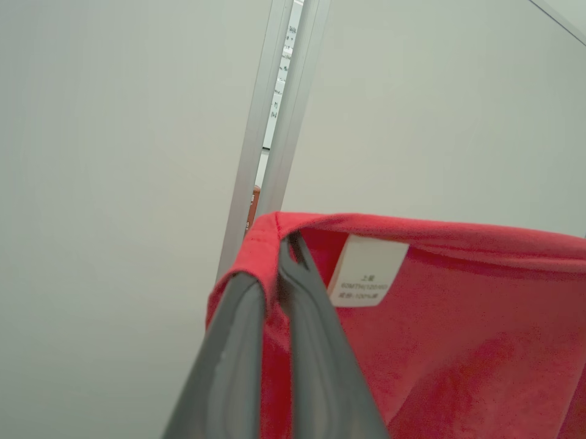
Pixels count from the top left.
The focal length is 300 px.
**Question:** Depth reading at the spot at x=354, y=28? [centimeters]
**Answer:** 46.2cm

**Question:** Camera distance of the spot at x=412, y=36? [centimeters]
**Answer:** 50.0cm

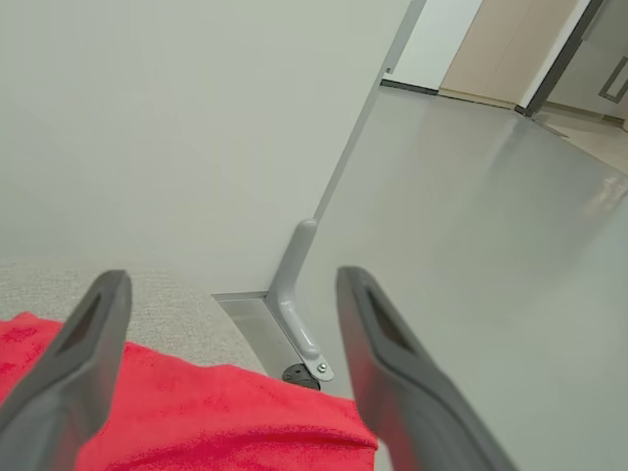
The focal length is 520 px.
**Question:** Depth reading at the spot at x=183, y=389? [centimeters]
**Answer:** 27.2cm

**Question:** Camera distance of the spot at x=200, y=54? [centimeters]
**Answer:** 62.9cm

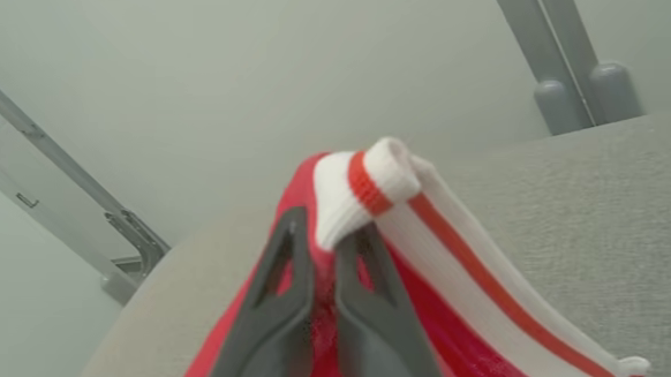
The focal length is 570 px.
**Question:** Depth reading at the spot at x=578, y=261? [centimeters]
**Answer:** 32.5cm

**Question:** Camera distance of the spot at x=594, y=95? [centimeters]
**Answer:** 69.7cm

